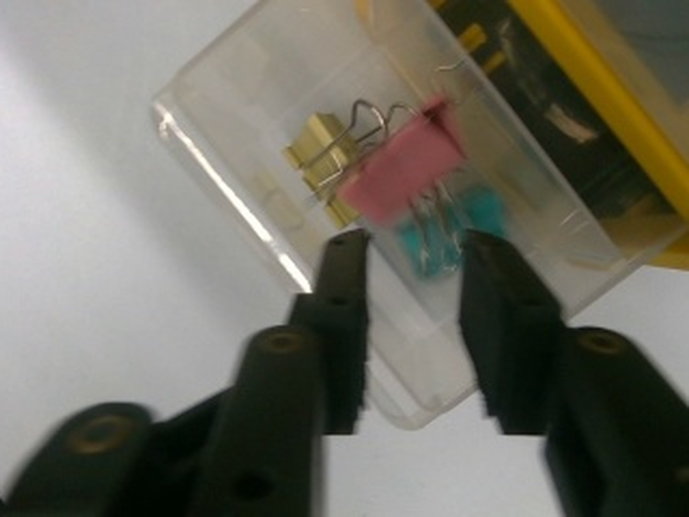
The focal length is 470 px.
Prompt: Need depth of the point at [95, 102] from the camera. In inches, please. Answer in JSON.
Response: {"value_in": 9.4}

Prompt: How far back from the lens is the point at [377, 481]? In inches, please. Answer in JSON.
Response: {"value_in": 9.4}

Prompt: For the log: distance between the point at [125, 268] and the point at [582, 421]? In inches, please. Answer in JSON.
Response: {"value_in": 9.1}

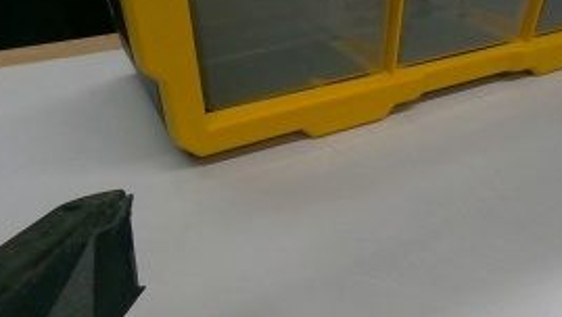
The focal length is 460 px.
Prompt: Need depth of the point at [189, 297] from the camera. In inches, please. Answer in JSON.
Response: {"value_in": 6.9}

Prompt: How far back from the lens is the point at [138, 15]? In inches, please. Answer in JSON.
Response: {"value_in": 7.6}

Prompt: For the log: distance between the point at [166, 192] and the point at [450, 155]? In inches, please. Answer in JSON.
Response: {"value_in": 6.1}

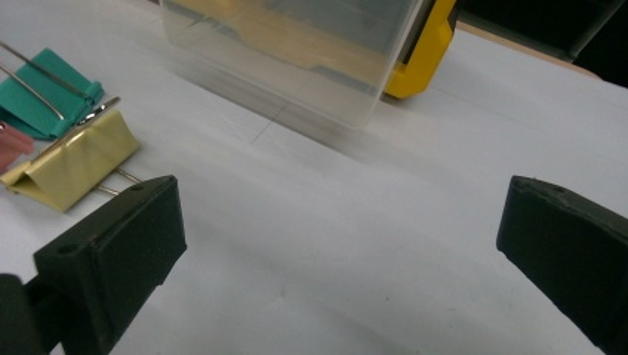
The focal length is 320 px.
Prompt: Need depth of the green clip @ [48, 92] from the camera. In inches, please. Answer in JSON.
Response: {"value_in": 5.6}

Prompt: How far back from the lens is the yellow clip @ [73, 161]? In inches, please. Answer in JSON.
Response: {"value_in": 4.7}

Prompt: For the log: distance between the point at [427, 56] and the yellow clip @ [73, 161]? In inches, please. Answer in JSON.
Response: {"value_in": 7.2}

